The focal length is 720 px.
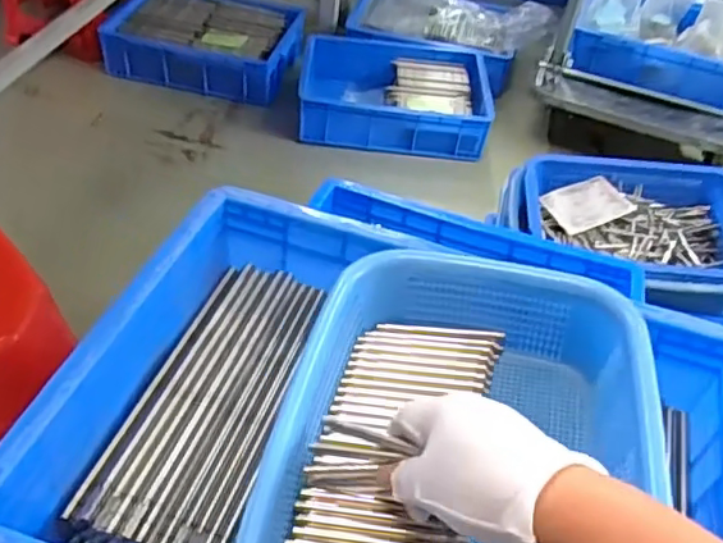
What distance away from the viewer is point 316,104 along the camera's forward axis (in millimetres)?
1444

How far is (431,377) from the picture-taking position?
495 millimetres

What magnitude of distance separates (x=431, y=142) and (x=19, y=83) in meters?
0.836

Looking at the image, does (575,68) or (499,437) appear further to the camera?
(575,68)

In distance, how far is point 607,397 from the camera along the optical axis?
47.7 cm

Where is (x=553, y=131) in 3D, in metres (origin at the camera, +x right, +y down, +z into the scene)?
(0.414, -0.302, 1.561)

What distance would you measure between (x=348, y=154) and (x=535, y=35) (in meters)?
0.532

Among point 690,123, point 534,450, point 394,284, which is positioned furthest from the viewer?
point 690,123

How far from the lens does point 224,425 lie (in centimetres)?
47.7

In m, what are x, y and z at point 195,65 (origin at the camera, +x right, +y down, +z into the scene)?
(-0.357, -0.441, 1.556)

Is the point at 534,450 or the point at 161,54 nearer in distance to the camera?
the point at 534,450

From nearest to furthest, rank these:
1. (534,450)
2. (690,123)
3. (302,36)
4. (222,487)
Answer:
1. (534,450)
2. (222,487)
3. (690,123)
4. (302,36)

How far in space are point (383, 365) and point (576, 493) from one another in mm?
222

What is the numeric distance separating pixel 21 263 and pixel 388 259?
27.6cm

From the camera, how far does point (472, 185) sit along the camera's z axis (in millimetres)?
1530

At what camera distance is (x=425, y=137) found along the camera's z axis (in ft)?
4.824

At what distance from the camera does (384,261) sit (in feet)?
1.675

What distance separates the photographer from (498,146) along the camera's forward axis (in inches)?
60.11

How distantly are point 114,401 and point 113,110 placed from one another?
1129mm

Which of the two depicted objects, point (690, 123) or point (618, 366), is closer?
point (618, 366)

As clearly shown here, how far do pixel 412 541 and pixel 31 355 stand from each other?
0.968ft

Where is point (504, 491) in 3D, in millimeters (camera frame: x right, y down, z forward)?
(61, 93, 308)

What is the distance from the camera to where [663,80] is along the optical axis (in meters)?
1.436
